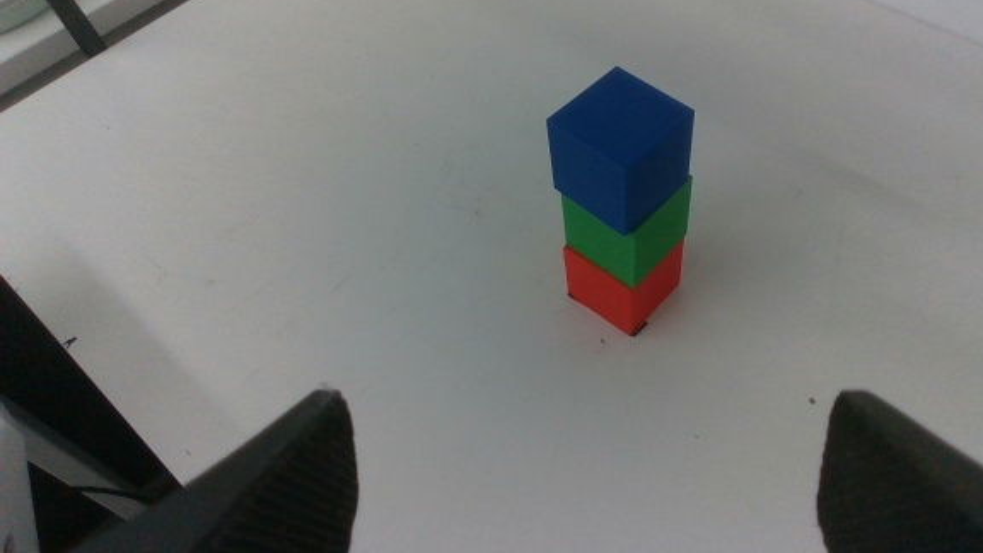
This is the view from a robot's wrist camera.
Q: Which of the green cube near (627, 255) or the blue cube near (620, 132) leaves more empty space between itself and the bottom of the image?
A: the blue cube
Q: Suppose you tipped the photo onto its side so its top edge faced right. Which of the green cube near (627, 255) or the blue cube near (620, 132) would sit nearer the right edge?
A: the blue cube
